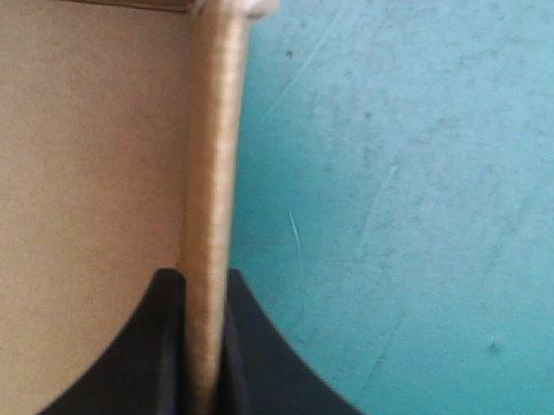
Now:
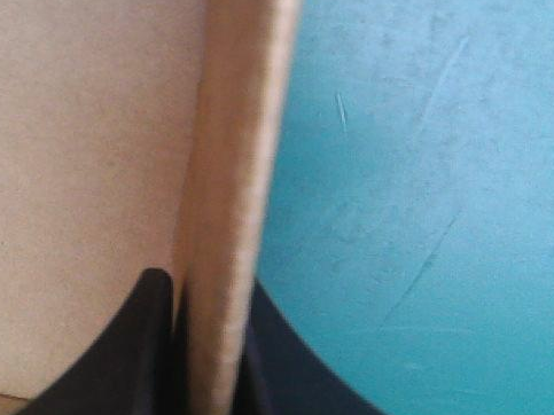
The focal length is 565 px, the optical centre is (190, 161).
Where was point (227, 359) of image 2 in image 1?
moved
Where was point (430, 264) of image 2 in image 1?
[382, 362]
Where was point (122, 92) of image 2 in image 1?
[104, 210]
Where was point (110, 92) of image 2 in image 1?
[94, 210]
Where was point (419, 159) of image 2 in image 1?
[364, 268]
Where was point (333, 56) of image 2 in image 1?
[284, 180]
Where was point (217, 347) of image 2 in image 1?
moved
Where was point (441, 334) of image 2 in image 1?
out of view
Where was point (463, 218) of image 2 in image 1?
[407, 320]
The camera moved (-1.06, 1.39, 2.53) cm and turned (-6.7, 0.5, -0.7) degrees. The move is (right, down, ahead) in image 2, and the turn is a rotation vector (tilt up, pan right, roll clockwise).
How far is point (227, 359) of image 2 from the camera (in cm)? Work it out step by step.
Match in image 1: it moved, so can't triangulate
Depth by eye: about 7.8 cm
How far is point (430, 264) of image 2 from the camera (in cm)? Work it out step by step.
Match in image 1: (382, 362)
Lens distortion: small
With the camera's turn undone = (382, 362) rotated by (6.7, -0.5, 0.7) degrees = (368, 292)
Disparity in x = 368 - 430 = -62 px
Pixels from centre = 368 - 190 = 178 px
Depth = (focal length * move right - pixels from centre * move ahead) / disparity = (565 * (-1.06) - 178 * 2.53) / (-62) = (-598.9 - 450.34) / (-62) = -1049.24 / (-62) = 16.9 cm
